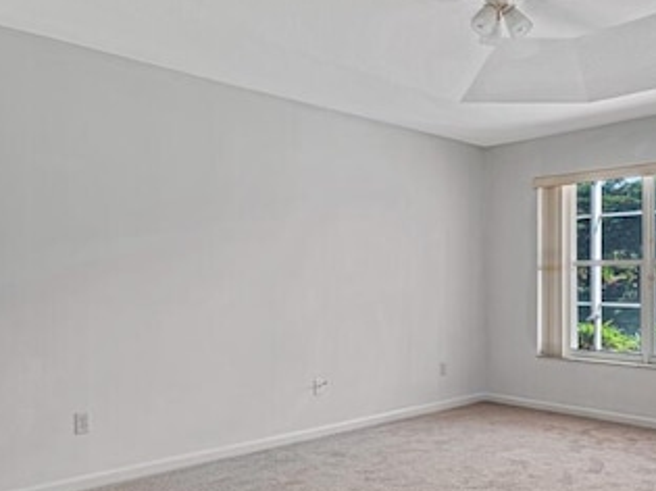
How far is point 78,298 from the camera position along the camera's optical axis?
3798 mm

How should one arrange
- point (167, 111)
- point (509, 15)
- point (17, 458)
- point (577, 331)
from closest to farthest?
1. point (509, 15)
2. point (17, 458)
3. point (167, 111)
4. point (577, 331)

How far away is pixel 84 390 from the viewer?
379 cm

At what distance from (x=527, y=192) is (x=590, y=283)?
1016 millimetres

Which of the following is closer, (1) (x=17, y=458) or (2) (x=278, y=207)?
(1) (x=17, y=458)

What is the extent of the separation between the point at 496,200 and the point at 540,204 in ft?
1.56

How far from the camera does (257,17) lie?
3499 mm

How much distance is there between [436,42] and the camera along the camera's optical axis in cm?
395

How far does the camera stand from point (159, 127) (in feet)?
13.7

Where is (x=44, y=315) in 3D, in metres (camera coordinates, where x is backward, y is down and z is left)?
(-3.68, 0.39, 1.53)

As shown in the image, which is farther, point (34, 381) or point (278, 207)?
point (278, 207)

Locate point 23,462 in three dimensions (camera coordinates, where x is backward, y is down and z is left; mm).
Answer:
(-3572, 1165, 1604)

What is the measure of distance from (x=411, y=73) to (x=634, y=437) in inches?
123

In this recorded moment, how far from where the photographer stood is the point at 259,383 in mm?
4549

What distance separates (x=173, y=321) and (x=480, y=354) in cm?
323

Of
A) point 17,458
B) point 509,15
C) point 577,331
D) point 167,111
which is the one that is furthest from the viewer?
point 577,331

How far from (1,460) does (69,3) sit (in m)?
2.35

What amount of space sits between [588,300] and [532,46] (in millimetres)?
2445

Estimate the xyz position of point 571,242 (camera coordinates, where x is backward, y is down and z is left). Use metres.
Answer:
(-5.70, -0.03, -2.23)

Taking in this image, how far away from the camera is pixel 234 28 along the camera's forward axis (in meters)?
3.58

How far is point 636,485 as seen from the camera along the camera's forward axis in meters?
3.54

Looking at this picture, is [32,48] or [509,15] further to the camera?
[32,48]

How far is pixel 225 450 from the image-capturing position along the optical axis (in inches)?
171
